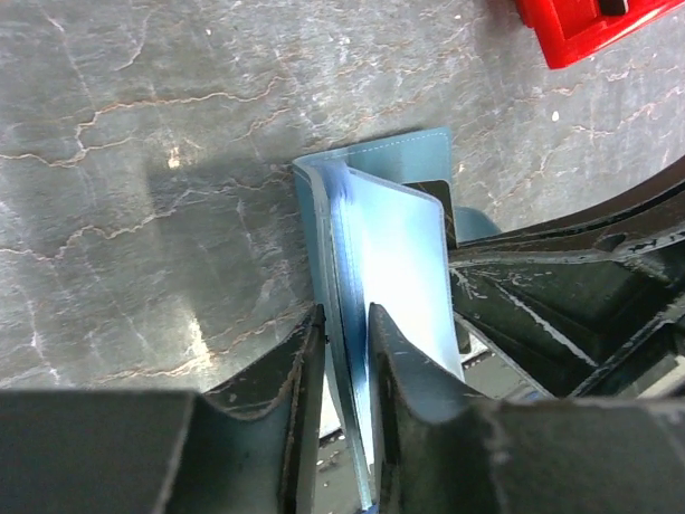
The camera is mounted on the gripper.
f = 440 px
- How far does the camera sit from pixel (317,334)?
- About 11.7 cm from the camera.
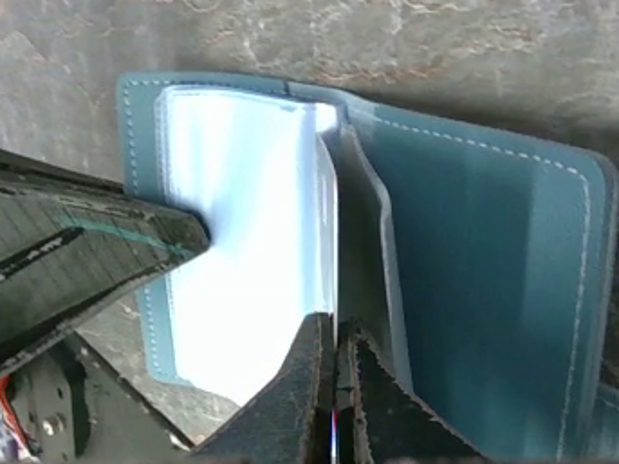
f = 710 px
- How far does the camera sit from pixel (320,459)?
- About 8.0 cm from the camera.
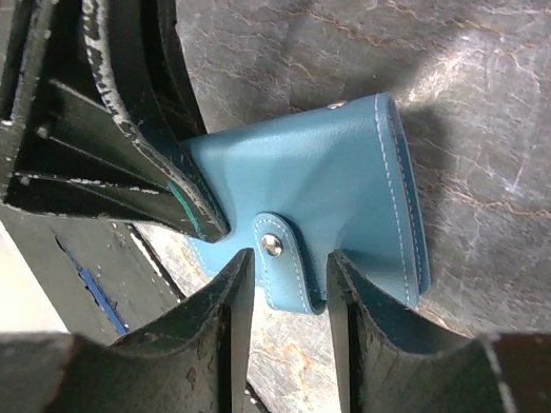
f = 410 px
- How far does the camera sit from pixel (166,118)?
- About 13.5 cm from the camera.
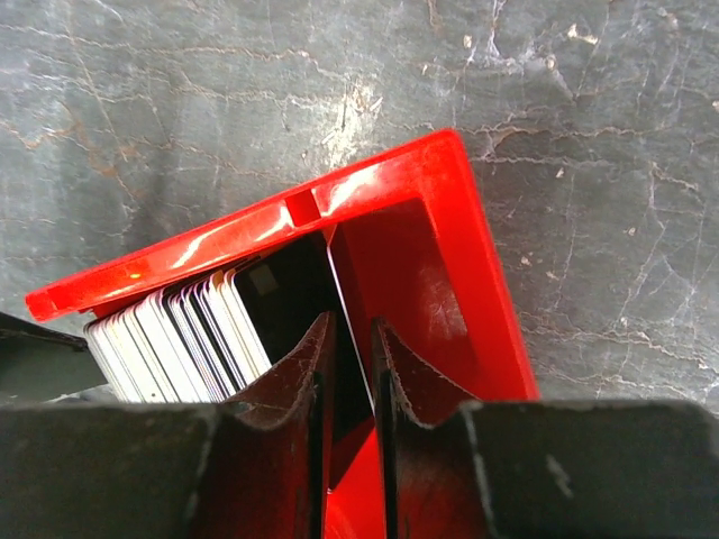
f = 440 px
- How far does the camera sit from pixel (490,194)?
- About 15.8 cm from the camera.
